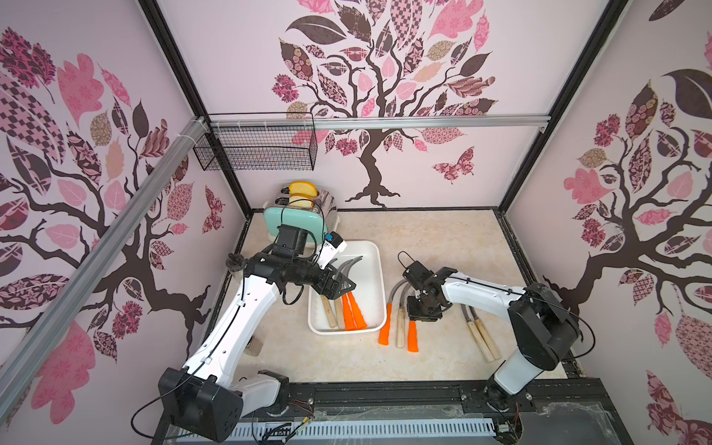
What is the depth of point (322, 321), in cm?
89.8
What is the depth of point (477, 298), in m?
0.566
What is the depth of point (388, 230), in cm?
116.9
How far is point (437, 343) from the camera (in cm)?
86.3
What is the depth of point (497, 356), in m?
0.817
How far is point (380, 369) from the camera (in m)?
0.811
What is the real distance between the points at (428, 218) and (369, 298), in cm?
47.9
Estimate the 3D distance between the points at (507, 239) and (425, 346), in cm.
60.8
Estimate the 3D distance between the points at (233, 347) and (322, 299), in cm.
52.1
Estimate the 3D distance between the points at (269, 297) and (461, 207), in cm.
101.7
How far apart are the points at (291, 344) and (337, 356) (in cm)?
15.9
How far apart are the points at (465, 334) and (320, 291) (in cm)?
52.8
